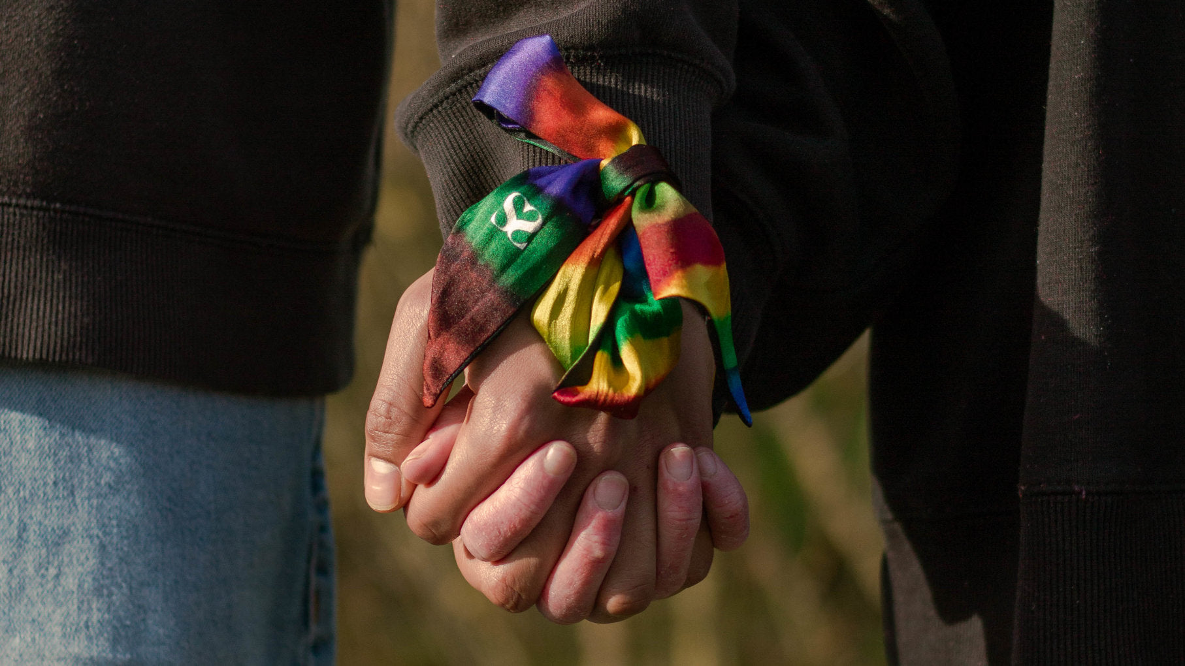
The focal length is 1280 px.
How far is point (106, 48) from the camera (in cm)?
50.5
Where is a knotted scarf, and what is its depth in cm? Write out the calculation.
Position in the image: (576, 248)
Edge pixels: (515, 45), (633, 415)
Size in the image = √((633 - 515)² + (415 - 45)²) = 388 px
Real size ≈ 13.0 cm
Depth = focal length × real size / size in the image = 1280 × 13.0 / 388 = 42.9 cm
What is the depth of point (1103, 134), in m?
0.479
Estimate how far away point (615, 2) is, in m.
0.448
